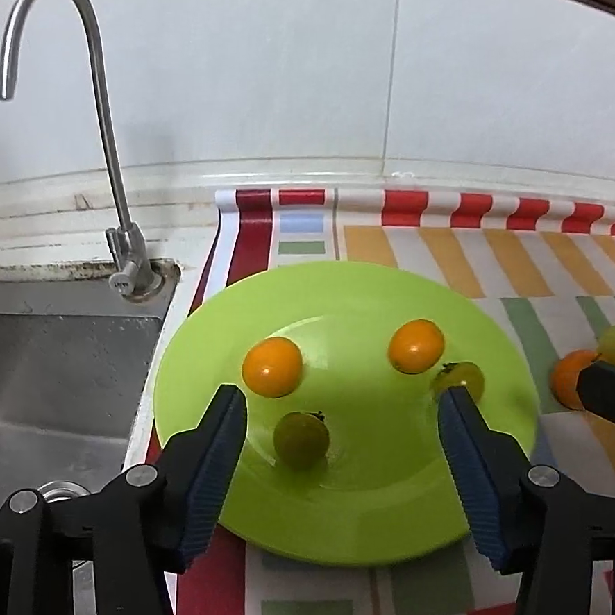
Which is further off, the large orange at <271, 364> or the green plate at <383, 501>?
large orange

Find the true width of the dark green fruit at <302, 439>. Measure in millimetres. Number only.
27

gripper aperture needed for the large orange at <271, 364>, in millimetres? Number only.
34

